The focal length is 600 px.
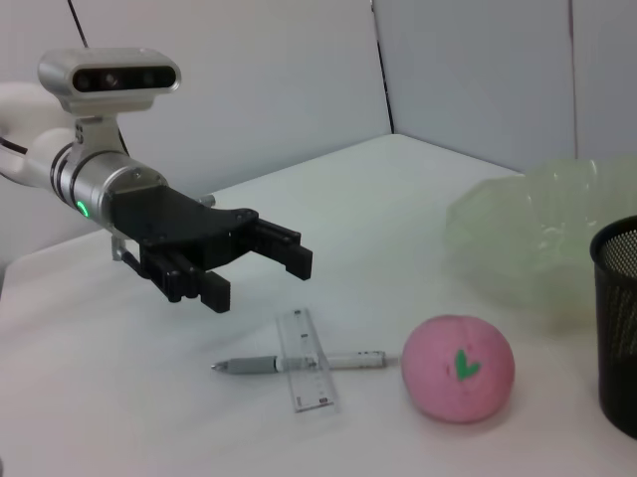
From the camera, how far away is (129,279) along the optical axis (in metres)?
0.677

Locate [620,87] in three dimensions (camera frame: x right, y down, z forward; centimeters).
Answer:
(26.4, -13.6, 54.4)

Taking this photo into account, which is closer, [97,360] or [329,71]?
[97,360]

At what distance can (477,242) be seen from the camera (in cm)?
50.4

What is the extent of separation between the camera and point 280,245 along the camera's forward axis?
1.319 feet

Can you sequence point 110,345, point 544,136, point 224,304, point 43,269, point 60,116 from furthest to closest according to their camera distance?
1. point 43,269
2. point 544,136
3. point 110,345
4. point 60,116
5. point 224,304

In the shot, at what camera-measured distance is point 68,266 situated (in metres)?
0.747

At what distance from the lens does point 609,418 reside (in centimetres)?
35.3

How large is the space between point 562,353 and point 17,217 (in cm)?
73.1

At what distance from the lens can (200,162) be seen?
0.910 metres

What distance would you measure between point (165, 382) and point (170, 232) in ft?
0.528

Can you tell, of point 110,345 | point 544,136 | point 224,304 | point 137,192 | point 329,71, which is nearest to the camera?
point 224,304

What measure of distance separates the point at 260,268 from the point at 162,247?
0.885 feet

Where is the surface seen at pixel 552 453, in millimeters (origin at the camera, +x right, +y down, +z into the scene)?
(128, 121, 342)

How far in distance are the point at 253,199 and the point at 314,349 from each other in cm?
39.6

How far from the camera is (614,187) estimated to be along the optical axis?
1.782 feet

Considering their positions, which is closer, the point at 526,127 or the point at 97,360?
the point at 97,360

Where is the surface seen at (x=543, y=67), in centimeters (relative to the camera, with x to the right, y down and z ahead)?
(22.5, -17.8, 62.5)

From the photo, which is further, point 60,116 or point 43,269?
point 43,269

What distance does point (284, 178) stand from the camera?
0.892 m

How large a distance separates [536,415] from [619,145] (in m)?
0.315

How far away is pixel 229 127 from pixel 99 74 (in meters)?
0.537

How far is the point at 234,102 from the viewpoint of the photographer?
35.16 inches
